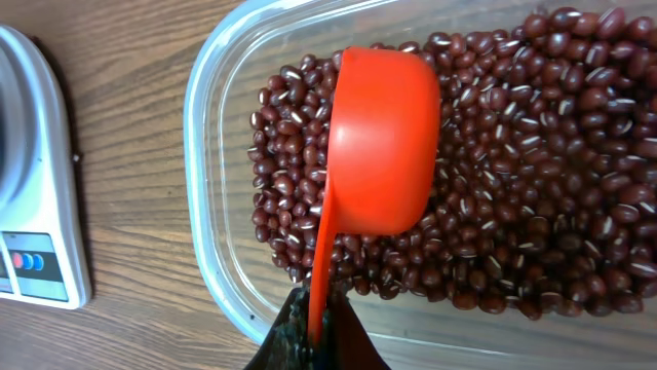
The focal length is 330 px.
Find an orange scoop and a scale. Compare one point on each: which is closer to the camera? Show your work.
Orange scoop: pixel (386, 102), depth ≈ 8.8 cm
Scale: pixel (44, 272), depth ≈ 25.4 cm
Compare the depths: 8.8 < 25.4
Closer: orange scoop
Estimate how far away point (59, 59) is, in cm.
25.5
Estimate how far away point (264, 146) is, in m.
0.135
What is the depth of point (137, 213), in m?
0.235
